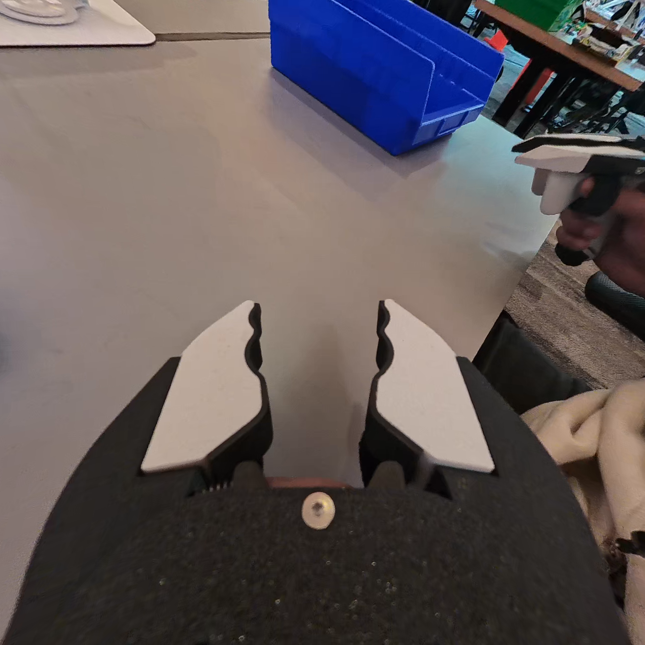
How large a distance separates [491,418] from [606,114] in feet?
12.76

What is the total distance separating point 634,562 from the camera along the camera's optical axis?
0.530 feet

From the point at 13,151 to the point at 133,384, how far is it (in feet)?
0.79

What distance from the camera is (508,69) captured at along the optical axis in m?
3.21

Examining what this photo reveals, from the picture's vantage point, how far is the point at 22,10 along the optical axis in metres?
0.32

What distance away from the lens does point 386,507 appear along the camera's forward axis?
0.05m

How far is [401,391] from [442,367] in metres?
0.02

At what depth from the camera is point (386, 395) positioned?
0.250 ft

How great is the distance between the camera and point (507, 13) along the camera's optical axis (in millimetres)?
1131

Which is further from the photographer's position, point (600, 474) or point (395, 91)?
point (395, 91)

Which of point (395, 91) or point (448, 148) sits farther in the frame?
point (448, 148)

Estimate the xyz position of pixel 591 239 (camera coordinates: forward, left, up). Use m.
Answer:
(0.286, -0.285, 0.088)

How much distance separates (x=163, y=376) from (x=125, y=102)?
375 mm

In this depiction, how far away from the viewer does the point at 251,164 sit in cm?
29.4

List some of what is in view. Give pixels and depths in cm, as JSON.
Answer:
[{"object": "empty-looking blue bin", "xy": [366, 80], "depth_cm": 34.2}]

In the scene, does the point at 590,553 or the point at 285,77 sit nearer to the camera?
the point at 590,553

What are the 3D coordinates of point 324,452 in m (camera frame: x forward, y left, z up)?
(0.166, -0.001, -0.080)

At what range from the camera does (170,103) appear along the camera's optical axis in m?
0.32
